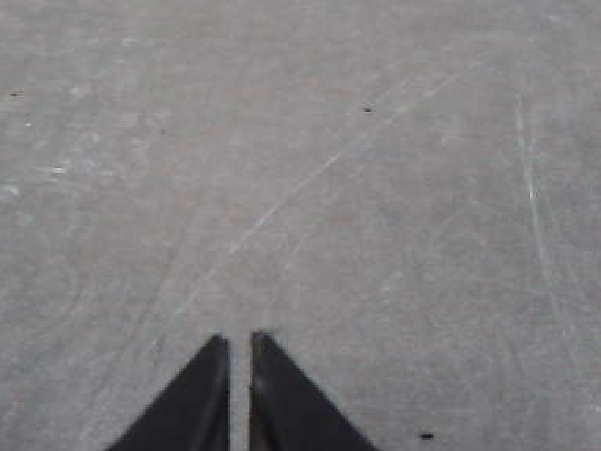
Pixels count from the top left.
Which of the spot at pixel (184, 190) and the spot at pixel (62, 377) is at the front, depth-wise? The spot at pixel (62, 377)
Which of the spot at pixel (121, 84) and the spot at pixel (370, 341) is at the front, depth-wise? The spot at pixel (370, 341)
